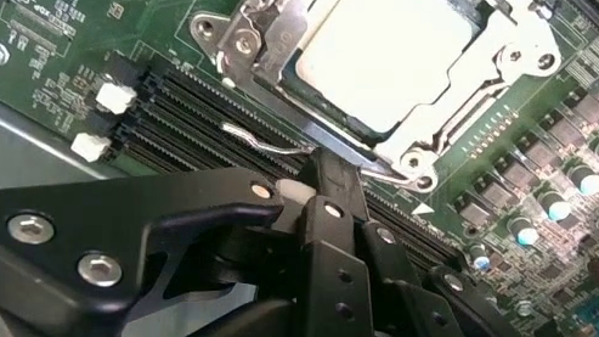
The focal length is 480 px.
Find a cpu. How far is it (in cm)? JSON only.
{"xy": [388, 35], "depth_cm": 14.5}
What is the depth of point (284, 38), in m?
0.146
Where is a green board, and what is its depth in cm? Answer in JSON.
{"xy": [55, 49], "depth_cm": 15.6}
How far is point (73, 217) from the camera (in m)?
0.077
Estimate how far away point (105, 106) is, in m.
0.151
